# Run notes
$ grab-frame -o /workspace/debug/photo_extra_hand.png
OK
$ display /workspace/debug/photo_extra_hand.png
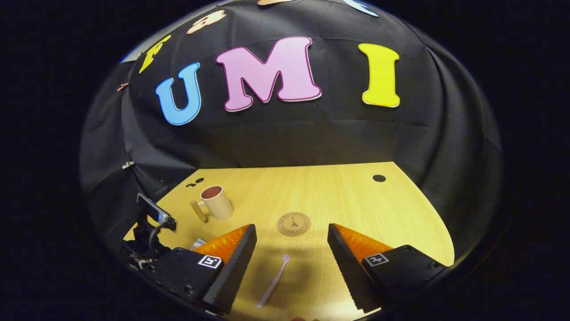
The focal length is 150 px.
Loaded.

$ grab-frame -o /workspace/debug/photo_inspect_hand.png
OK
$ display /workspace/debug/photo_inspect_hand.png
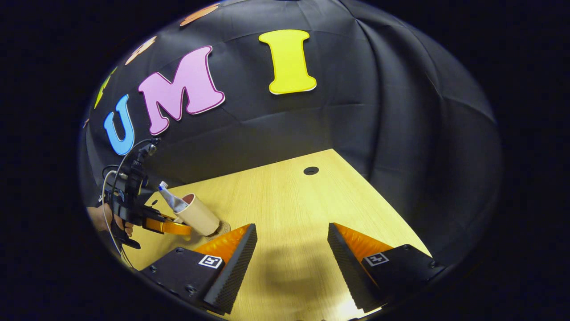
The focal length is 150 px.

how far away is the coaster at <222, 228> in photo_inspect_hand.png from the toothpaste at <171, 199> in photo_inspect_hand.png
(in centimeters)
16.6 cm.
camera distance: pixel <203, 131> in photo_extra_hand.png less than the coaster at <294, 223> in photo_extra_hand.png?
No.
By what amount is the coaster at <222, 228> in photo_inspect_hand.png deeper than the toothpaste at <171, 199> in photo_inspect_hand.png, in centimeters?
9.9 cm.
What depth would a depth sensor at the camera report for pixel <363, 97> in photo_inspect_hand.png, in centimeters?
44.0 cm.
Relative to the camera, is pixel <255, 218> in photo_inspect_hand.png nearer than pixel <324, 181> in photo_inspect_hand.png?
Yes.
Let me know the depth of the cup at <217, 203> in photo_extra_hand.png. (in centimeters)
36.0 cm.
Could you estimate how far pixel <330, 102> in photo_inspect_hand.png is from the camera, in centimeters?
46.9 cm.
